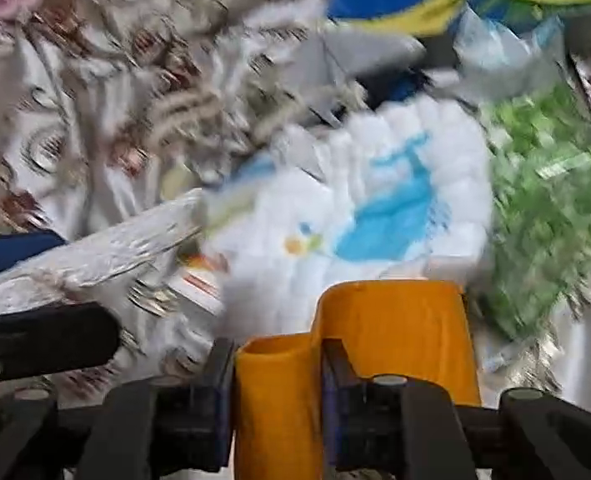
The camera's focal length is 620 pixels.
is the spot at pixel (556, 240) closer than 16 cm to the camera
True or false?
False
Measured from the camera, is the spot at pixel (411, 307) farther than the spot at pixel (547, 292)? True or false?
False
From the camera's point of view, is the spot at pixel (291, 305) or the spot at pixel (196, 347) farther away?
The spot at pixel (196, 347), I'd say.
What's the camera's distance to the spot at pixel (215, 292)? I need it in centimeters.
Approximately 31.8 cm.
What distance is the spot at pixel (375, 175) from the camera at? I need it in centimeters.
The depth is 26.4 cm.
